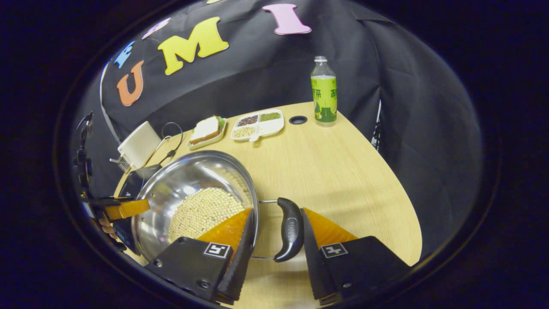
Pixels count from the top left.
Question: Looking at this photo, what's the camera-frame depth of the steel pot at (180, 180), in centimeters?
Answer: 23.4 cm.

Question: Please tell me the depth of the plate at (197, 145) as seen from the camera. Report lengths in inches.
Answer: 15.5 in.

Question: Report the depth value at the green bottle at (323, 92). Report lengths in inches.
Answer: 10.6 in.

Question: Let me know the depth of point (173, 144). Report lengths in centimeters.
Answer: 48.1 cm.

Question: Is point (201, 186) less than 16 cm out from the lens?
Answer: No.

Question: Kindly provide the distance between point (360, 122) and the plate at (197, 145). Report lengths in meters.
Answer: 0.822 m.

